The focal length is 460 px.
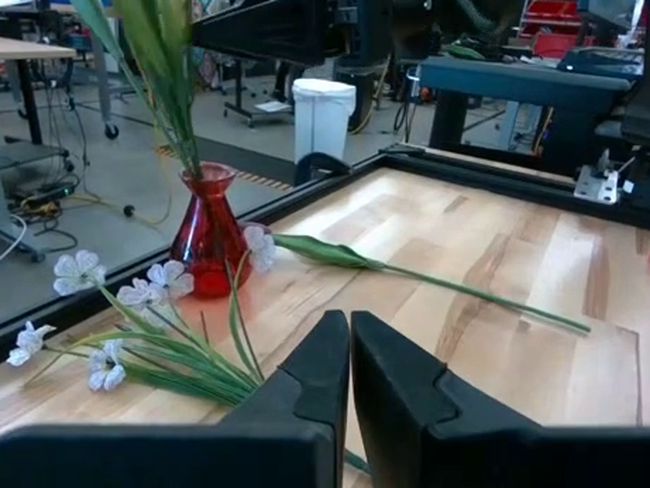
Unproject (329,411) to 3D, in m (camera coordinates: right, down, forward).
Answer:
(0.000, 0.022, 0.060)

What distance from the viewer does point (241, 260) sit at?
0.368 metres

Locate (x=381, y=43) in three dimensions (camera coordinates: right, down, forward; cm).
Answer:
(3.4, -12.2, 27.9)

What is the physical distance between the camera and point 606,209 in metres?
0.618

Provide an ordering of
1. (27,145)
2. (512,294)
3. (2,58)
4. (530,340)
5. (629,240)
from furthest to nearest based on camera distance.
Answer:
(27,145) → (2,58) → (629,240) → (512,294) → (530,340)

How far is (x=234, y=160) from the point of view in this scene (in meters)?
3.556

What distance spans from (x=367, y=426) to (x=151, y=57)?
0.950 ft

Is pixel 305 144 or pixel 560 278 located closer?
pixel 560 278

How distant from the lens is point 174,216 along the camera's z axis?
254.6 cm

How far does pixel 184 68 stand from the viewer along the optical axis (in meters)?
0.309

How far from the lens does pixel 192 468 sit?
0.035 metres

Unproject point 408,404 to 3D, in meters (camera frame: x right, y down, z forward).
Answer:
(0.012, 0.023, 0.064)

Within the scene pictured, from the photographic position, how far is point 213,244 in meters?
0.362

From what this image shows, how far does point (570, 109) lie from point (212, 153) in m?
3.111

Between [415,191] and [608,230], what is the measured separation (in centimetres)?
24.8

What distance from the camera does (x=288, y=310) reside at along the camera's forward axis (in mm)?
369

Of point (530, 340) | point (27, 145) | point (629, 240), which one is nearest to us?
point (530, 340)

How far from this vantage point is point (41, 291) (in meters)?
1.764

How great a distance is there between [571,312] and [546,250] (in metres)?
0.128

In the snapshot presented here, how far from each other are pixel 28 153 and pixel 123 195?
76.7 centimetres

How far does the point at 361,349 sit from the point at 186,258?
0.300 m

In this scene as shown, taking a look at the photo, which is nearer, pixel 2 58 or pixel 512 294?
pixel 512 294
